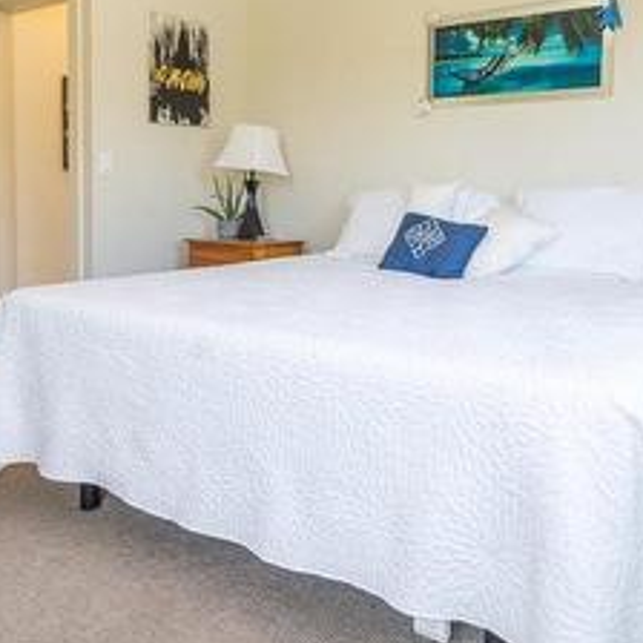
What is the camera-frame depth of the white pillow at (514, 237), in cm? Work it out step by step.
Edges: (509, 206), (473, 278)
True size across the line of sight ≈ 31.8 cm
Size in the image = sqrt((509 - 473)^2 + (278 - 206)^2) = 80 px
Focal length ≈ 690 px
Depth = focal length * true size / size in the image = 690 * 31.8 / 80 = 274.3 cm
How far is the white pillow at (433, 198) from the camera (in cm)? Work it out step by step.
Edges: (408, 200), (456, 200)
True size across the line of sight ≈ 22.0 cm
Size in the image = 456 - 408 = 48 px
Depth = focal length * true size / size in the image = 690 * 22.0 / 48 = 316.2 cm
